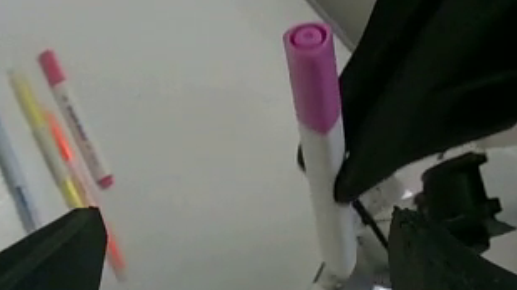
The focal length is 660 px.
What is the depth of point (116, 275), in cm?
50.1
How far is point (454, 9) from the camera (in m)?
0.20
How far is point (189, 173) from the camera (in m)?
0.59
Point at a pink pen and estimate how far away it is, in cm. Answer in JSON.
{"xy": [308, 41], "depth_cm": 17.0}
